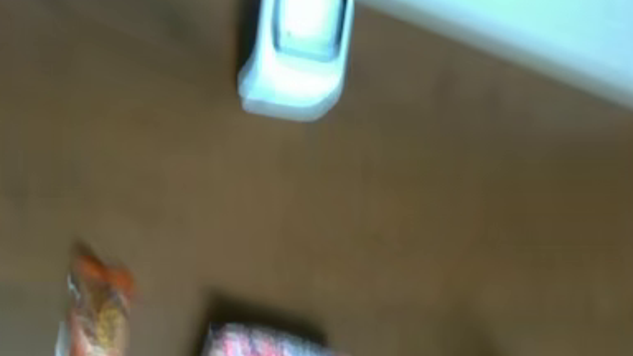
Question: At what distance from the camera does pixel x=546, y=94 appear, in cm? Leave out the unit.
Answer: 76.8

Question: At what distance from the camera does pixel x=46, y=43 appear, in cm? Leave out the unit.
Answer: 42.9

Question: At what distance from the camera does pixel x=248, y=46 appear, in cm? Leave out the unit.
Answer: 52.6

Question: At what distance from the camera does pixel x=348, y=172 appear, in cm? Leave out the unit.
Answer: 56.1

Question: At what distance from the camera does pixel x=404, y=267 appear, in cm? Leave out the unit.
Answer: 57.6

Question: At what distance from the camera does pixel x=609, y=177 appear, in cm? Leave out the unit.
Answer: 81.5

